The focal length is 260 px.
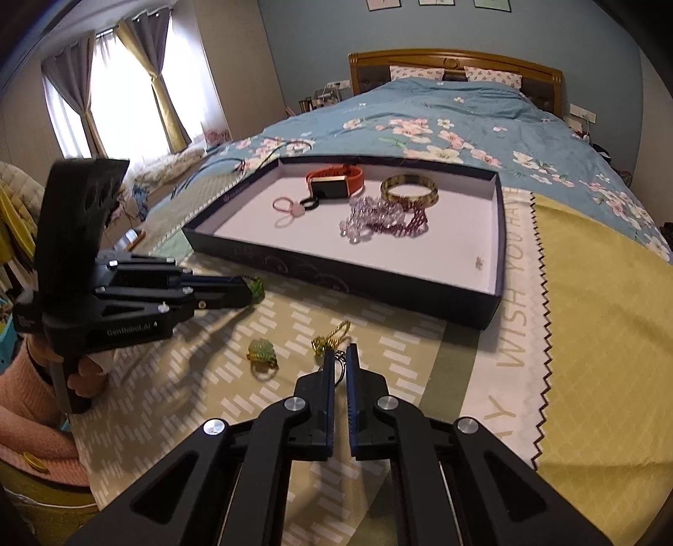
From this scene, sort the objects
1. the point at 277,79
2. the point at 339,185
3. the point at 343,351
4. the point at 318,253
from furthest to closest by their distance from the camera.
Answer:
the point at 277,79
the point at 339,185
the point at 318,253
the point at 343,351

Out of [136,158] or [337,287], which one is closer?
[337,287]

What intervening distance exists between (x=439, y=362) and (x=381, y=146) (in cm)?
52.4

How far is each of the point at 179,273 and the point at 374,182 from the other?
9.27 inches

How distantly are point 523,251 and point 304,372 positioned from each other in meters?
0.20

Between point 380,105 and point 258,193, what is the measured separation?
3.049 feet

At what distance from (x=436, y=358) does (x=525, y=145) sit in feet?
3.12

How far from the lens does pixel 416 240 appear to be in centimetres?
20.7

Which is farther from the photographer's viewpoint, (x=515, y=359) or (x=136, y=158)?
(x=136, y=158)

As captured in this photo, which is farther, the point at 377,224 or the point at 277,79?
the point at 277,79

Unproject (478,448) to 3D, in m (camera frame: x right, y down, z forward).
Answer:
(0.039, 0.044, 0.054)

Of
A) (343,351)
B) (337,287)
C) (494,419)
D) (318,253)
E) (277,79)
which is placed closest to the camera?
(494,419)

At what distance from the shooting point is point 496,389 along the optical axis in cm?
11.6

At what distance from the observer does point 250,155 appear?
0.86m

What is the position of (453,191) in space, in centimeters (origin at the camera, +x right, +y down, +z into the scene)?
(13.0, -11.2, 25.5)

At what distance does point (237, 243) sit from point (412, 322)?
0.15m

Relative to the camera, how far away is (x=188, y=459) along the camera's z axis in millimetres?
51

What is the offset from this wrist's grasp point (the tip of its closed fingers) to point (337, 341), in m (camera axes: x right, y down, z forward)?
(-0.002, -0.006, 0.027)

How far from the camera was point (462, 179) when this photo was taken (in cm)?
24.5

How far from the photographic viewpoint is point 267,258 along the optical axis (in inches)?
7.76

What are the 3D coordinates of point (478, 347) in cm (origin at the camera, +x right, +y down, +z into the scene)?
(8.3, 3.3, 13.5)

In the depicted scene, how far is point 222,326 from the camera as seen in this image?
0.18 meters

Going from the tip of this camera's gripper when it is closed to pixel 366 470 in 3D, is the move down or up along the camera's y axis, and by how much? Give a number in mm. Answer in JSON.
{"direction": "down", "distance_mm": 51}

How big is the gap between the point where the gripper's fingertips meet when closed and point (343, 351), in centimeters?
2.4

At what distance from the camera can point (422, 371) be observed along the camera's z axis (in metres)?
0.13

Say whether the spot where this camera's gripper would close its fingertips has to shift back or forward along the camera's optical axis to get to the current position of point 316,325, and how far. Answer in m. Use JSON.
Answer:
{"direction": "forward", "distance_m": 0.040}

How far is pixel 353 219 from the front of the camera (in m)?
0.24
